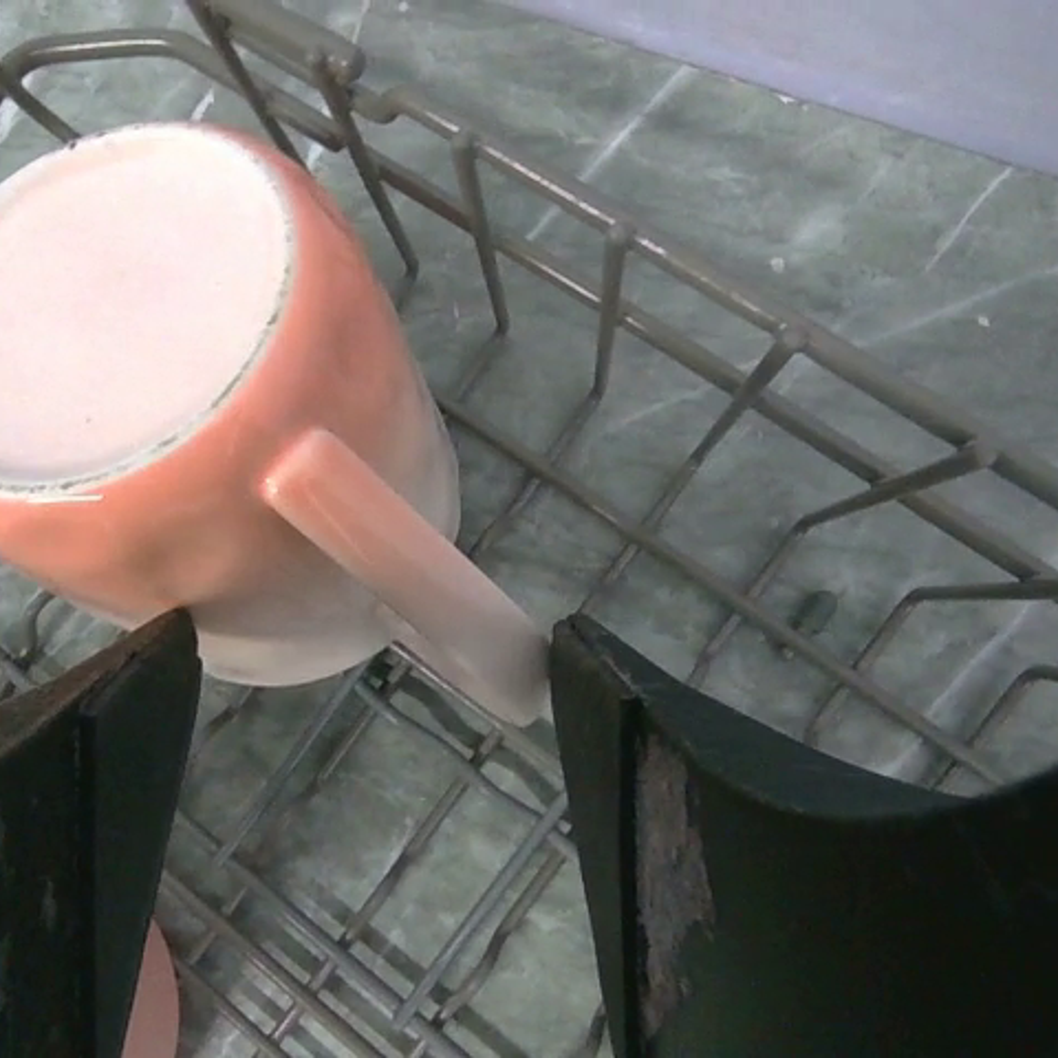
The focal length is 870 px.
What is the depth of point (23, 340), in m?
0.127
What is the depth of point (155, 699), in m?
0.119
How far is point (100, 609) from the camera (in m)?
0.141
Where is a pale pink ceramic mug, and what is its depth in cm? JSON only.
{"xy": [162, 402], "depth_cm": 11.8}
